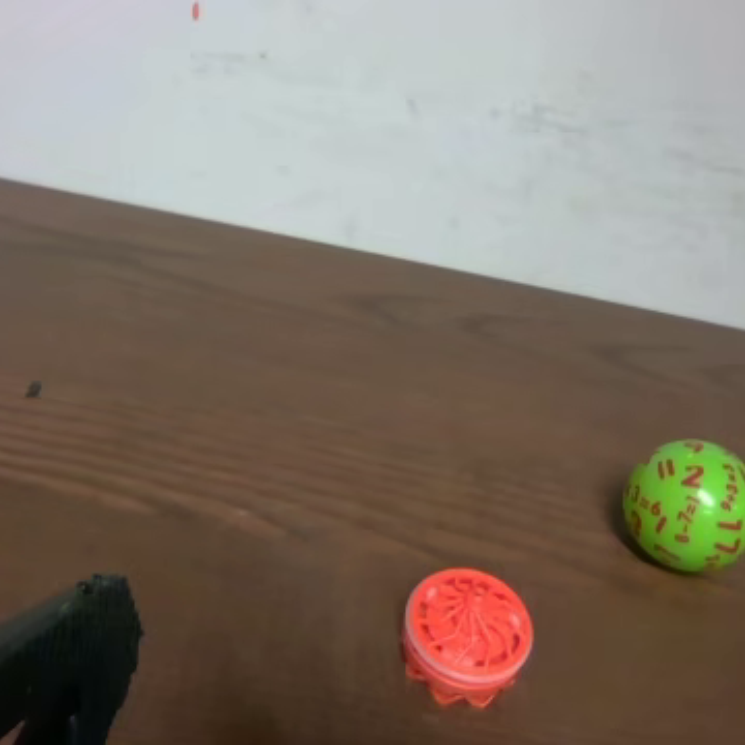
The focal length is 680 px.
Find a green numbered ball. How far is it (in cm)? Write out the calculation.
Position in the image: (694, 493)
Endpoints: (692, 441), (692, 570)
Span in pixels = 570 - 441 = 129 px
Actual span ≈ 6.2 cm
Distance from the camera = focal length · actual span / span in pixels = 680 · 6.2 / 129 = 32.7 cm
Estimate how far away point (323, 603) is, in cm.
28.8
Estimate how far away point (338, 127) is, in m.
0.533
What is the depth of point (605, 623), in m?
0.311
